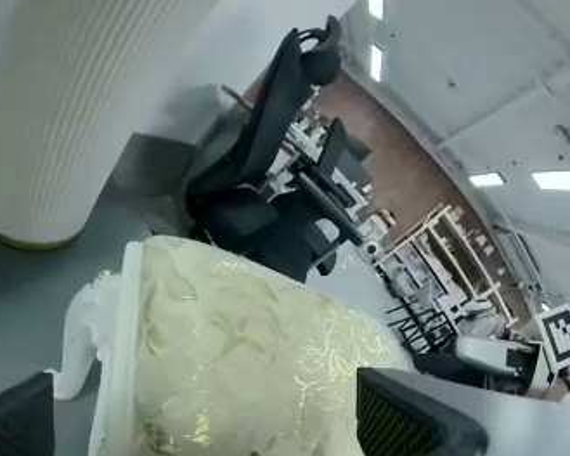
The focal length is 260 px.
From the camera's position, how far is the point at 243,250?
2.513 feet

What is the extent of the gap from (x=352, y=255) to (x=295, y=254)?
3845mm

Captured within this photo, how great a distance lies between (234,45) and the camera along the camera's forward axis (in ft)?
3.420

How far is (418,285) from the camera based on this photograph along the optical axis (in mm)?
5348

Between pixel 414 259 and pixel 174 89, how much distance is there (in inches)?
222.99

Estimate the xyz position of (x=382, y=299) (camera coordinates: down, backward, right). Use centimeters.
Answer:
(122.5, -464.4, 175.1)

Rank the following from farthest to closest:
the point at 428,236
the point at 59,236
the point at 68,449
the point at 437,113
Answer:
the point at 428,236, the point at 437,113, the point at 59,236, the point at 68,449

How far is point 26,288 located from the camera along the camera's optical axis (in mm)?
347

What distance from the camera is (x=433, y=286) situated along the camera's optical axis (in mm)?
5403

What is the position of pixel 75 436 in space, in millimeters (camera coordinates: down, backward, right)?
(343, -258, -316)

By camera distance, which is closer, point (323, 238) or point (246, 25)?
point (246, 25)

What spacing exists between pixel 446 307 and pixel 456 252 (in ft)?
7.374

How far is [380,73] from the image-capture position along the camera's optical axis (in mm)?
4624

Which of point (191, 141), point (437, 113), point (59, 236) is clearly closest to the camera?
point (59, 236)

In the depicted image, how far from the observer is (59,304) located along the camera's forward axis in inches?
15.34

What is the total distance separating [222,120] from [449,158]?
5.667m

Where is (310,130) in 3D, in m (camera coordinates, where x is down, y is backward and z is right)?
(-1.312, -3.566, 0.381)

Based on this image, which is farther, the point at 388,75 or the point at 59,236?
the point at 388,75

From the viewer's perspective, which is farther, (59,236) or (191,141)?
(191,141)

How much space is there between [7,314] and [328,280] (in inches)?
109.27

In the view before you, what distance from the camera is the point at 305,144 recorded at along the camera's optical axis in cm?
353.1

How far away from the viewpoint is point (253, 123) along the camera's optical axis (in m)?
0.749

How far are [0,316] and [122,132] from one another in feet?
1.363
